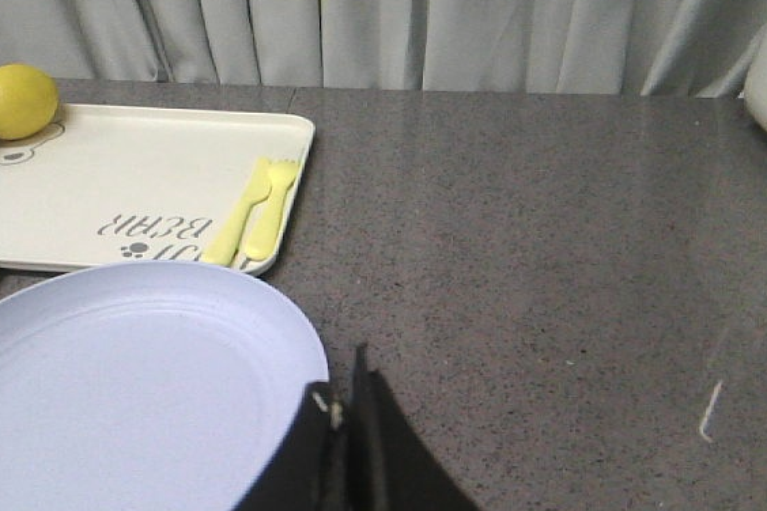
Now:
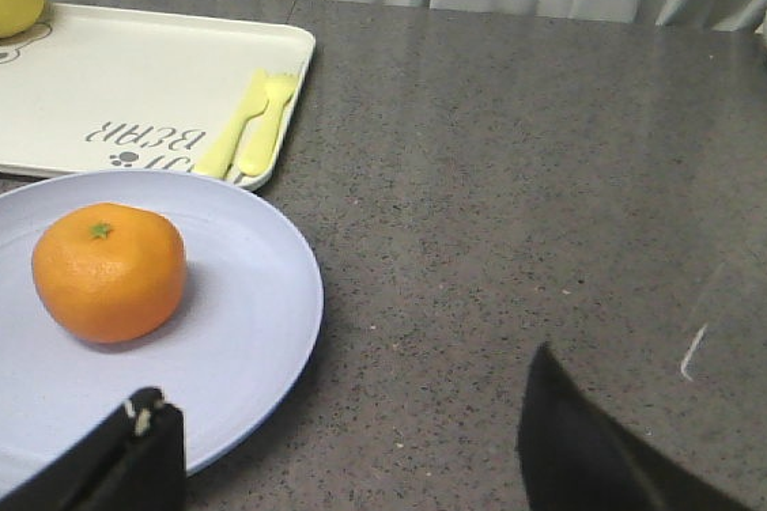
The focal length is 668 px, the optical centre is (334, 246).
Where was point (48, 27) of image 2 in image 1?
[60, 127]
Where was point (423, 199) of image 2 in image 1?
[424, 275]
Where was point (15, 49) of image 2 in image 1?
[30, 149]
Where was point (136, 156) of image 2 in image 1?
[146, 247]
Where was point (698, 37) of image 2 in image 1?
[683, 105]
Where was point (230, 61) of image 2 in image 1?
[234, 150]
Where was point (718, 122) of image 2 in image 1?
[708, 187]
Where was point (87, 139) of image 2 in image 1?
[99, 232]
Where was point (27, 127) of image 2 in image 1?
[42, 223]
